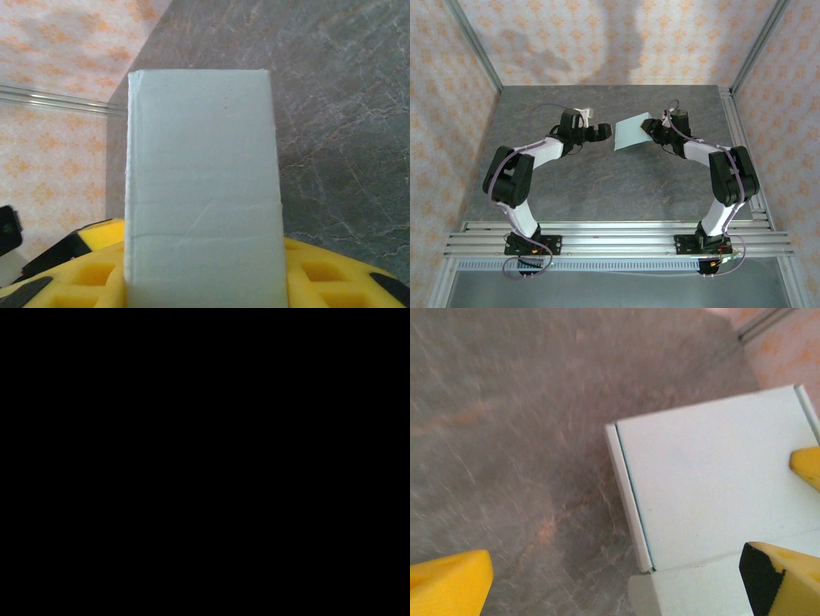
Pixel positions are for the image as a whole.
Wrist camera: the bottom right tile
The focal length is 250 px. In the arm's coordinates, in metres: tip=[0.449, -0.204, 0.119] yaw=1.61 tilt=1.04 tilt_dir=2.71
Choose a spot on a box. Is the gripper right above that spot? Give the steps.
Box: pixel (717, 481)
Spot straight below the gripper: (524, 565)
Gap right in the image ≈ 0.093 m
Gap up in the image ≈ 0.051 m
Image right, in the arm's axes = (cos(yaw), sin(yaw)) = (cos(1.61), sin(1.61)) = (-0.039, 0.999)
Image up, in the arm's axes = (-sin(yaw), cos(yaw)) = (-0.999, -0.039)
Move = gap right × image right + gap up × image up = 0.093 × (-0.039, 0.999) + 0.051 × (-0.999, -0.039) = (-0.055, 0.091) m
Goal = tip + move = (0.449, -0.204) + (-0.055, 0.091) = (0.394, -0.113) m
Distance to move = √((-0.055)² + 0.091²) = 0.106 m
Lined up (within 0.02 m)? 0.106 ≥ 0.02, so no
